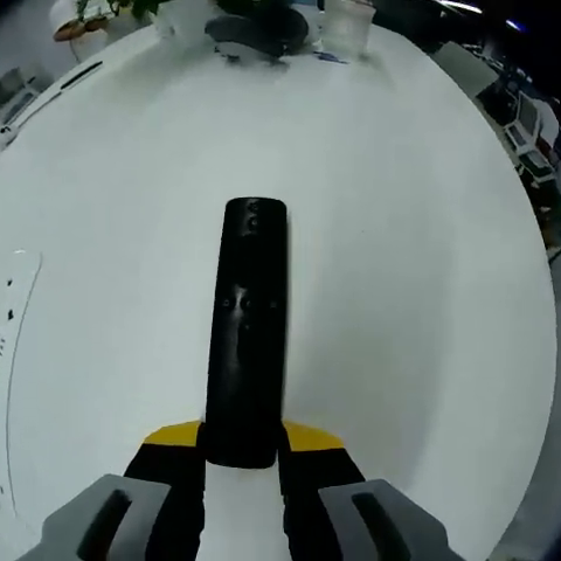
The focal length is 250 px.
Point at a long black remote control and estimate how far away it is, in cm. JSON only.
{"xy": [242, 429], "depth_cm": 10.3}
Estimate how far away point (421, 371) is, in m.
0.13
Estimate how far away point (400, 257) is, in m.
0.15
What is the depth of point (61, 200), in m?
0.17
